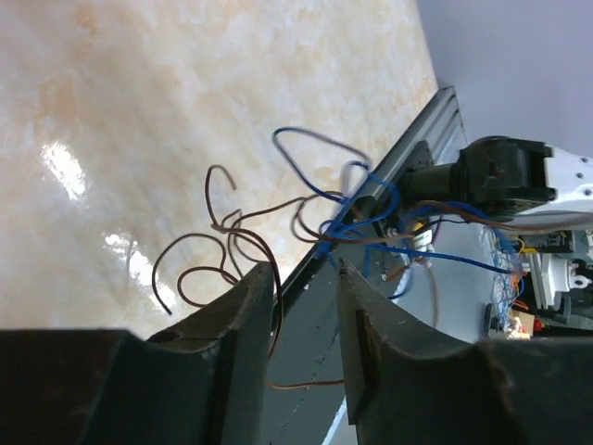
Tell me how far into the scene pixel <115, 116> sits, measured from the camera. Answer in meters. That's 0.195 m.
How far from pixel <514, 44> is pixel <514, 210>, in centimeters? They're about 36.6 cm apart.
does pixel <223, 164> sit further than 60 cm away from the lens No.
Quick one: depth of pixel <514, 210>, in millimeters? 370 mm, roughly.
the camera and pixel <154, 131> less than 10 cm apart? No.
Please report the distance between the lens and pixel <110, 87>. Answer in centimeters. Maybe 19.4 cm.
